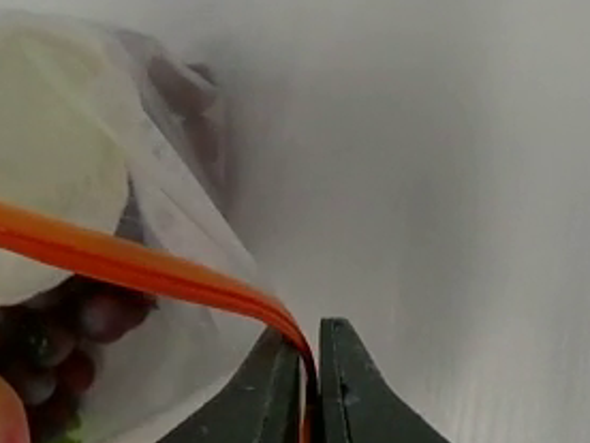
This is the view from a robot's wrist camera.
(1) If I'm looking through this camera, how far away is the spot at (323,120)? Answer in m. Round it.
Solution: 0.34 m
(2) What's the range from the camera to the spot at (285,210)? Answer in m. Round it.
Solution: 0.35 m
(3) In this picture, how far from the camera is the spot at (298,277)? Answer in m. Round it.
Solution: 0.34 m
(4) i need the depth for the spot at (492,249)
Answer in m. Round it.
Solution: 0.31 m
